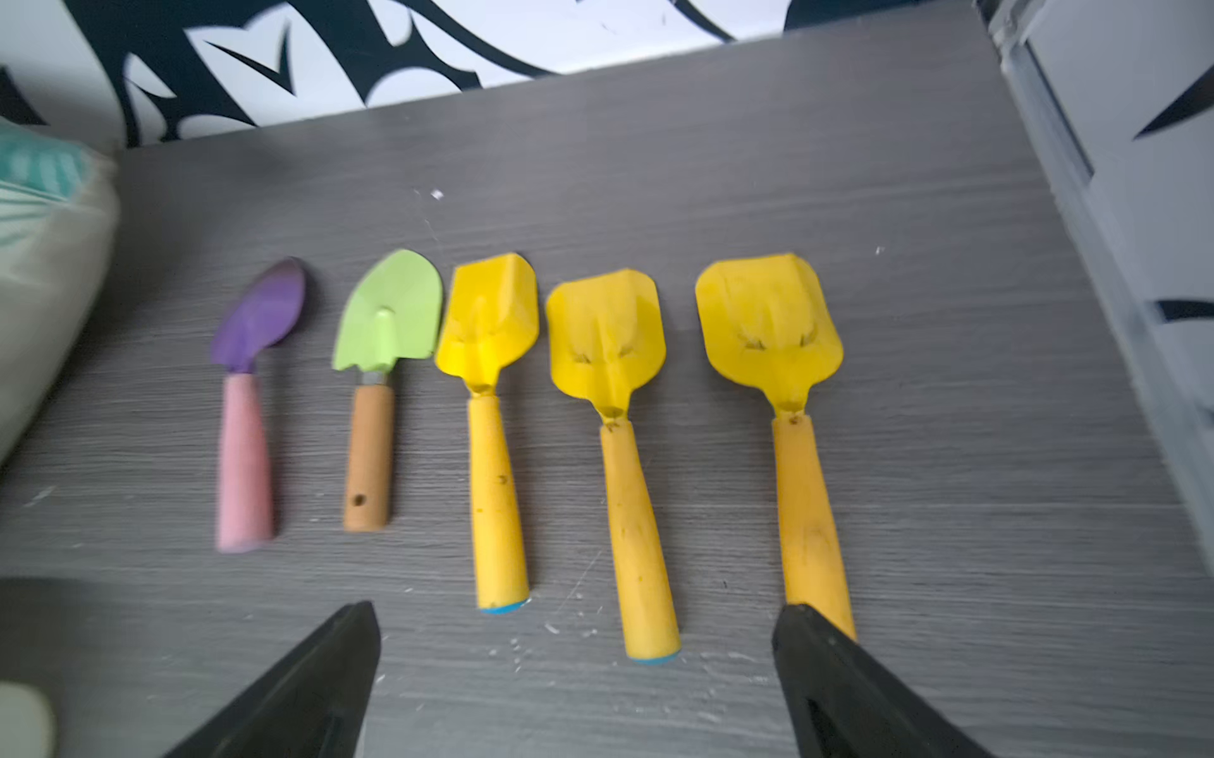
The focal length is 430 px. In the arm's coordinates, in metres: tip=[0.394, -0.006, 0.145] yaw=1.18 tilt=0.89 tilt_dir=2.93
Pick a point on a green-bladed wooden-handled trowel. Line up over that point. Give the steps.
Green-bladed wooden-handled trowel: pixel (376, 366)
Going straight down, the gripper lands at: (642, 602)
Error right in the image ~ -0.168 m
Error up in the image ~ 0.125 m
Image right, in the arm's axes = (cos(yaw), sin(yaw)) = (cos(1.18), sin(1.18)) = (0.381, 0.925)
Image up, in the arm's axes = (-sin(yaw), cos(yaw)) = (-0.925, 0.381)
Move = error right * image right + error up * image up = -0.168 * (0.381, 0.925) + 0.125 * (-0.925, 0.381) = (-0.180, -0.108) m
Goal = tip + move = (0.394, -0.006) + (-0.180, -0.108) = (0.214, -0.114) m
Length of the move = sqrt((-0.180)**2 + (-0.108)**2) = 0.210 m
Lined up already (within 0.02 m)? 0.210 >= 0.02, so no
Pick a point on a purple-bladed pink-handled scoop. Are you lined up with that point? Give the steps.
Purple-bladed pink-handled scoop: pixel (245, 406)
Going straight down, the gripper lands at: (642, 602)
Error right in the image ~ -0.248 m
Error up in the image ~ 0.100 m
Image right, in the arm's axes = (cos(yaw), sin(yaw)) = (cos(1.18), sin(1.18)) = (0.381, 0.925)
Image up, in the arm's axes = (-sin(yaw), cos(yaw)) = (-0.925, 0.381)
Move = error right * image right + error up * image up = -0.248 * (0.381, 0.925) + 0.100 * (-0.925, 0.381) = (-0.187, -0.191) m
Goal = tip + move = (0.394, -0.006) + (-0.187, -0.191) = (0.207, -0.197) m
Length of the move = sqrt((-0.187)**2 + (-0.191)**2) = 0.267 m
Lined up (within 0.02 m)? 0.267 >= 0.02, so no
